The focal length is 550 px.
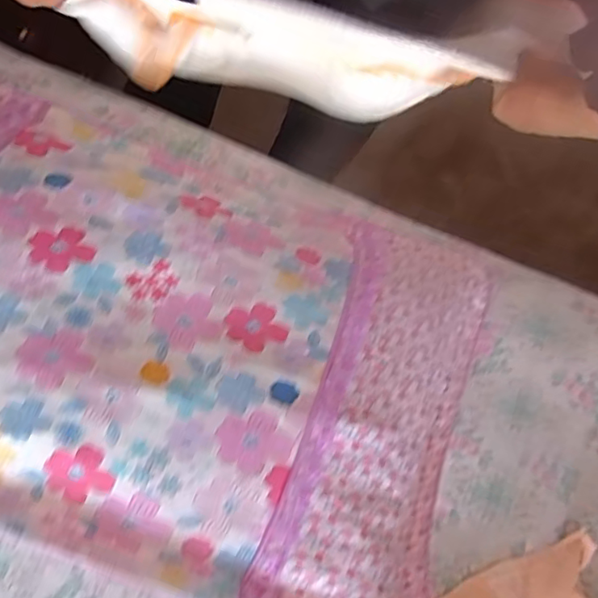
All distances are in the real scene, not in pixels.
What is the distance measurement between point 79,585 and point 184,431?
0.20 metres

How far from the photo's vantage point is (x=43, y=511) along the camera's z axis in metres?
0.44

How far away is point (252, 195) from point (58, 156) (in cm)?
21.5

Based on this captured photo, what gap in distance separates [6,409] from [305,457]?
0.26 m

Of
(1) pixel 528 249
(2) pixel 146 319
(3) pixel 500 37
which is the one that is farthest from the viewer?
(1) pixel 528 249

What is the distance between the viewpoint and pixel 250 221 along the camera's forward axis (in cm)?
57.9

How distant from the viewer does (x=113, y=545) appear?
0.44 metres

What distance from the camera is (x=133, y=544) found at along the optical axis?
443 millimetres

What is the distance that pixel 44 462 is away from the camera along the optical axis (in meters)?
0.44

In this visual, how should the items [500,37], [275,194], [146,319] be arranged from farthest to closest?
[275,194], [500,37], [146,319]

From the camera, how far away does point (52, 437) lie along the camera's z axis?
44.1cm

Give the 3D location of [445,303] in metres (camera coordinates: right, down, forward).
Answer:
(0.148, 0.005, 0.604)

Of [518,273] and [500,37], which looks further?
[518,273]

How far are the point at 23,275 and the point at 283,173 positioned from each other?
1.107ft

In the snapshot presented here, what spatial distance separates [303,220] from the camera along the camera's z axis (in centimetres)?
63.0

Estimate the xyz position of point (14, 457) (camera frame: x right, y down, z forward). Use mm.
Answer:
(-243, 133, 436)

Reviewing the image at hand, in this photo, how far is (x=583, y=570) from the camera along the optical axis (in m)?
0.59

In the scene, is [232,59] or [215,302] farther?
[232,59]

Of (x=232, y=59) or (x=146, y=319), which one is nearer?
(x=146, y=319)

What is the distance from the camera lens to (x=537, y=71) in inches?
19.57

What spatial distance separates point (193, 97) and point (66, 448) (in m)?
0.59

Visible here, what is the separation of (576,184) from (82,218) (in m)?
1.28

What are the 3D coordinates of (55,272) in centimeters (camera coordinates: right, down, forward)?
(-23.1, -2.5, 49.0)
